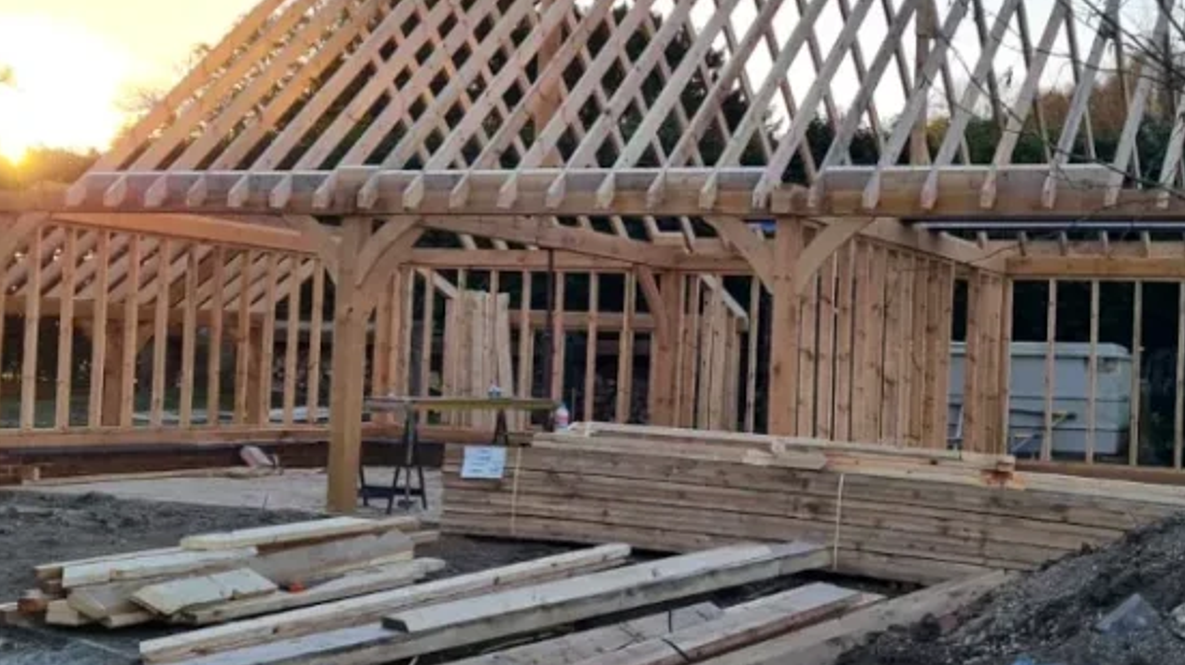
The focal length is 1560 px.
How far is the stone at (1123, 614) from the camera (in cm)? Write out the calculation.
Opposite edges: (1102, 633), (1146, 600)
Actual span ≈ 19.8 cm
Apparent span = √((1146 - 1102)² + (633 - 600)²) = 55 px
Depth = focal length · actual span / apparent span = 1560 · 19.8 / 55 = 561.6 cm
